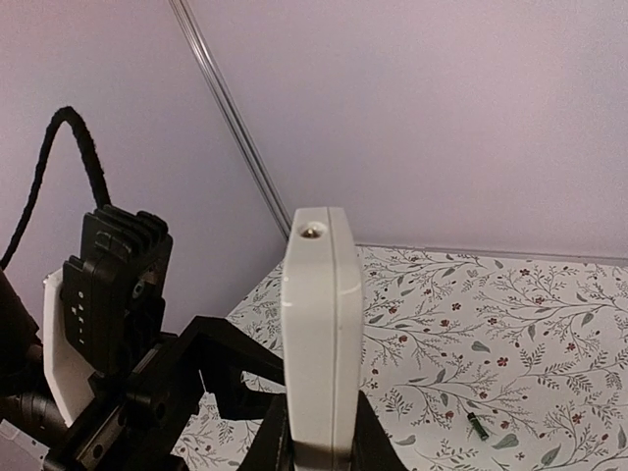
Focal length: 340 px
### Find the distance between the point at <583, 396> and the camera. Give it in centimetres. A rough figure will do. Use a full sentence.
From the lens, the point at <583, 396> is about 30 centimetres away.

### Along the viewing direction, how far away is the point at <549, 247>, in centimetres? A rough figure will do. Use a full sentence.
The point at <549, 247> has a depth from the camera of 53 centimetres.

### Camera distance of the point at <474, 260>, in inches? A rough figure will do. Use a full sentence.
From the viewpoint of this photo, the point at <474, 260> is 24 inches away.

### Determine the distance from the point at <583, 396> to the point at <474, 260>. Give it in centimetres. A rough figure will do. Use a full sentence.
As the crow flies, the point at <583, 396> to the point at <474, 260> is 35 centimetres.

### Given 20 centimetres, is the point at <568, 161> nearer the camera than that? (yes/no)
No

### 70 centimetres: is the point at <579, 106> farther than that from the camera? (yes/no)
No

